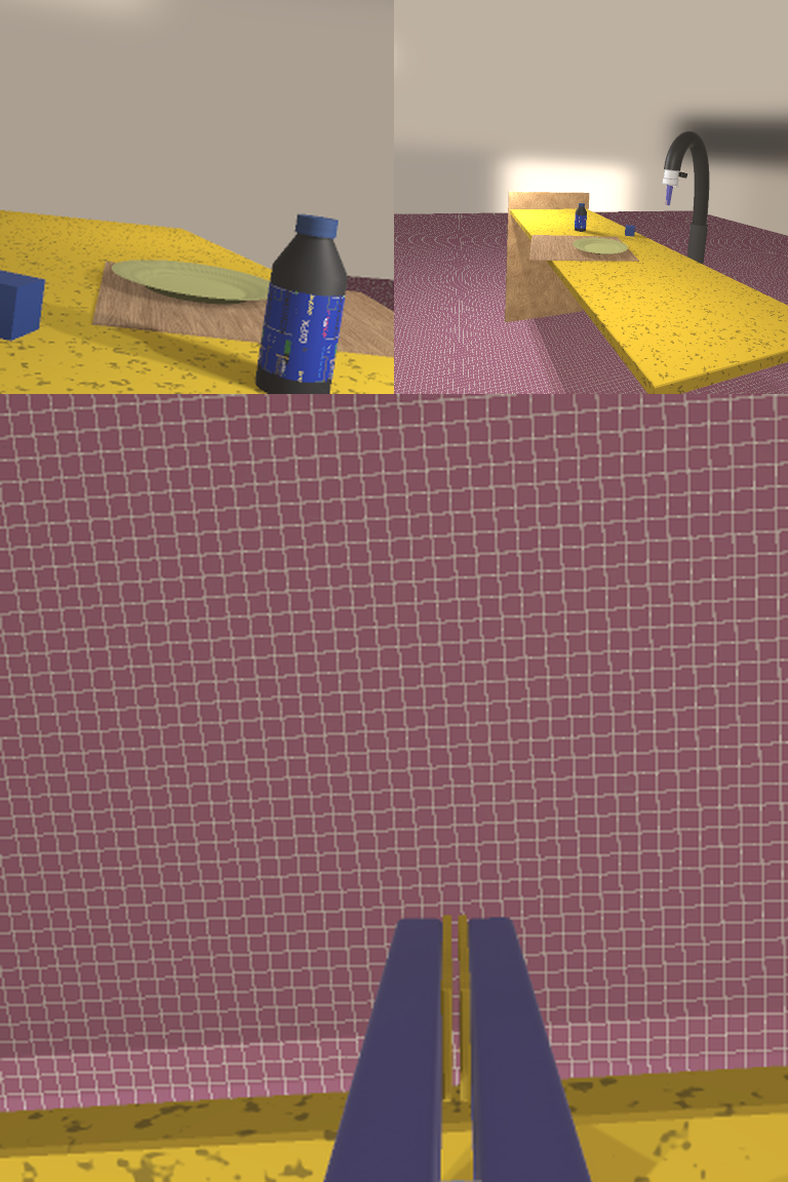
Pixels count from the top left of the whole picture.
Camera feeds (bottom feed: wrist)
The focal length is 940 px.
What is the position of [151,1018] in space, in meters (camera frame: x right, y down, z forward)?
(-0.282, 0.268, 1.133)

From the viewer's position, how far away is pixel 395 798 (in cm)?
104.7

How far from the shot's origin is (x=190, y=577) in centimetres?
101.6

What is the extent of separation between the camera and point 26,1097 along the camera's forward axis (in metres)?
1.171

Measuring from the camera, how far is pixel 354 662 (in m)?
1.018

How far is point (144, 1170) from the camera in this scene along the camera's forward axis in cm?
32.4

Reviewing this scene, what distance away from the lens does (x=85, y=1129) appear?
13.22 inches

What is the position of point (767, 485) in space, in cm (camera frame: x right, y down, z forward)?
(38.6, -31.3, 93.6)

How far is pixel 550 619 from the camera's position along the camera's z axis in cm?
98.7

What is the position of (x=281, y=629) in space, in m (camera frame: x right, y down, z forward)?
(-0.121, -0.171, 1.018)

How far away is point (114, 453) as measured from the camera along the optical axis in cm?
99.5

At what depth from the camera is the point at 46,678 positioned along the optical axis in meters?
1.056
